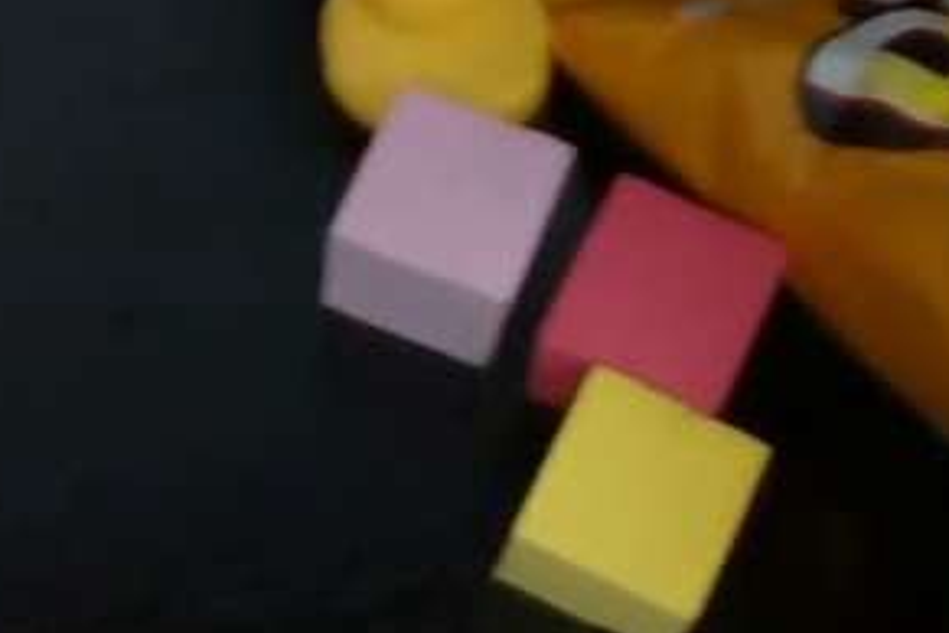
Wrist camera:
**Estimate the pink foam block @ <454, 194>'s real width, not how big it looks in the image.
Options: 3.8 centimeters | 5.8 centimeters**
3.8 centimeters

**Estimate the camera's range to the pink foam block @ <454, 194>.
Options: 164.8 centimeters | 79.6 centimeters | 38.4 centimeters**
38.4 centimeters

